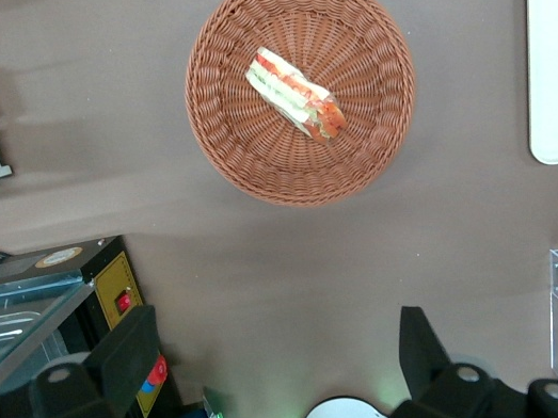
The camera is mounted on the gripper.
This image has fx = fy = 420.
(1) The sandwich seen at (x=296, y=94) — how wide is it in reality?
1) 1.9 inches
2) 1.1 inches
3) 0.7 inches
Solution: 1
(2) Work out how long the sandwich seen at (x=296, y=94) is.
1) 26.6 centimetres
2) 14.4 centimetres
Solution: 2
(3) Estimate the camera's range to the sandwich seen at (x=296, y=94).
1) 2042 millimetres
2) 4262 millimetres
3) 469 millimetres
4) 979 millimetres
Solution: 3
